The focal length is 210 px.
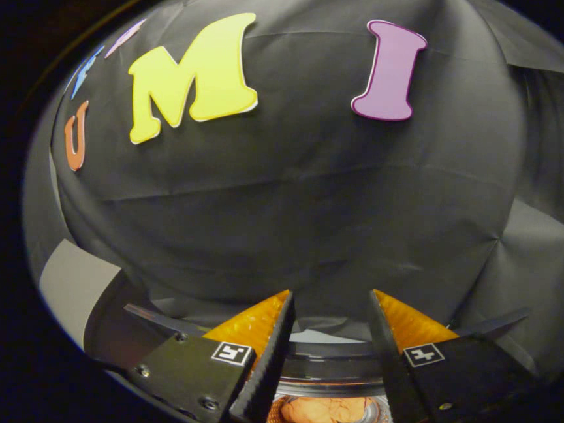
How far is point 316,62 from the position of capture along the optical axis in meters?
0.300

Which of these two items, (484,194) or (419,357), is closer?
(419,357)

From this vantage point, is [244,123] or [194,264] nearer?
[244,123]

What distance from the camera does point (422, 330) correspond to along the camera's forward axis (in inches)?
2.76

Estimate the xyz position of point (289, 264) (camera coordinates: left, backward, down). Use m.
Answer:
(-0.017, -0.592, 0.175)

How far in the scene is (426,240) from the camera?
45.3 centimetres

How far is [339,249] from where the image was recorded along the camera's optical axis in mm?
545

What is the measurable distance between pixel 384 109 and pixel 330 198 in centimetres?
25.5

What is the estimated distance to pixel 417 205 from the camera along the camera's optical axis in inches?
16.93

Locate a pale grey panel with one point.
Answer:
(76, 288)

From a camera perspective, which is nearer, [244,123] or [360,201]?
[244,123]

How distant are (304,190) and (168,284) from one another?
2.417 ft

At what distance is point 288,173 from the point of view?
1.447ft

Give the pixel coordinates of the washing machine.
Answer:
(330, 367)

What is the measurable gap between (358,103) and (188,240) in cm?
58.9

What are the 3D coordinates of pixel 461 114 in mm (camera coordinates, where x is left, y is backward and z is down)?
(-355, -270, -245)

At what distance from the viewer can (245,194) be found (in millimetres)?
478

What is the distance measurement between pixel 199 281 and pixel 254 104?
65.7 cm

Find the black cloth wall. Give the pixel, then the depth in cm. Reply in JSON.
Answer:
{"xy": [317, 190], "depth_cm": 45.8}

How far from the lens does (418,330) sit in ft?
0.235
